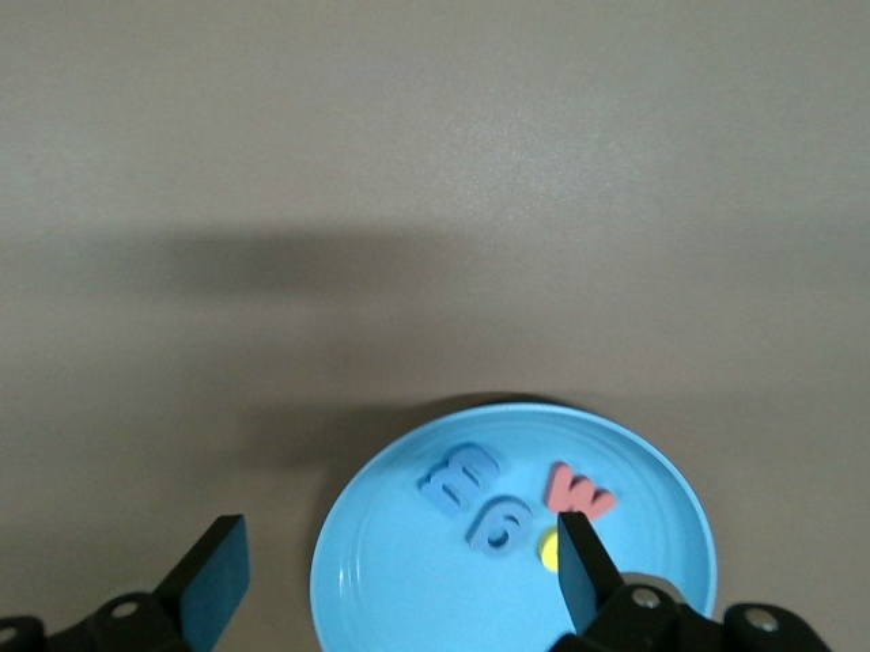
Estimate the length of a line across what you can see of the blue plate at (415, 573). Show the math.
Physical size ≈ 18.1 cm
Edges: (324, 527), (708, 527)
Size in pixels = 708 − 324 = 384 px
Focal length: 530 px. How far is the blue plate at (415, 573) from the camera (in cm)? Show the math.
Distance = focal length × physical size ÷ size in pixels = 530 × 18.1 ÷ 384 = 25.0 cm
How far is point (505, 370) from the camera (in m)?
0.255
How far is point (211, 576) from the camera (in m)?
0.125
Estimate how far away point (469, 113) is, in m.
0.231
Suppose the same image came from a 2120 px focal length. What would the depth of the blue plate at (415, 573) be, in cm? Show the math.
Distance = focal length × physical size ÷ size in pixels = 2120 × 18.1 ÷ 384 = 99.9 cm
